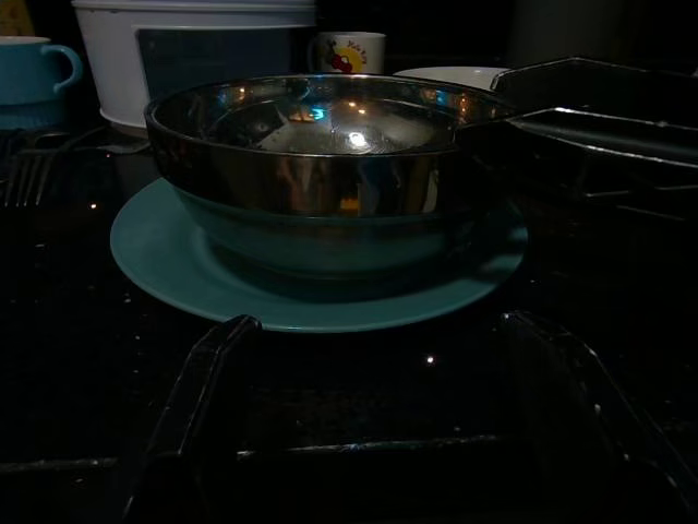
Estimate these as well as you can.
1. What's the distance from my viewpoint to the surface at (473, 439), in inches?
I'd say 5.6 inches.
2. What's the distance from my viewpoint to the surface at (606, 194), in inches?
It's about 4.3 inches away.
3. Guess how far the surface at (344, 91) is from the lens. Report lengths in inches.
Depth: 9.9 inches.
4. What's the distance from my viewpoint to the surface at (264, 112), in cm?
Estimated at 24.3 centimeters.
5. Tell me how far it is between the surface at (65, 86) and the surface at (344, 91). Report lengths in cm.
Approximately 35.7 centimeters.
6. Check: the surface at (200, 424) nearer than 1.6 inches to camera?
no
